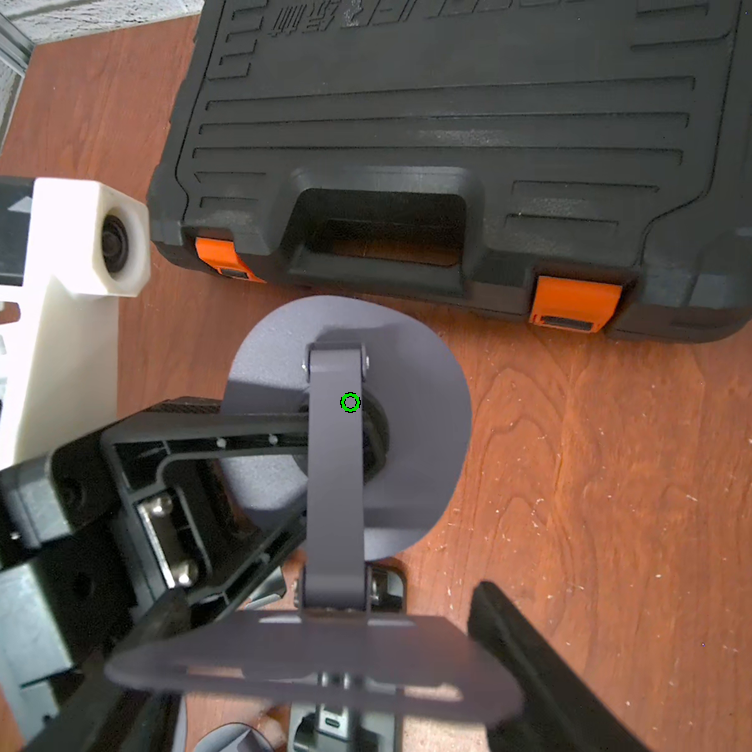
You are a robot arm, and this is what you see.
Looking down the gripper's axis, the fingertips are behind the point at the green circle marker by 3.9 cm.
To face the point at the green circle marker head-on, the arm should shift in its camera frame up.
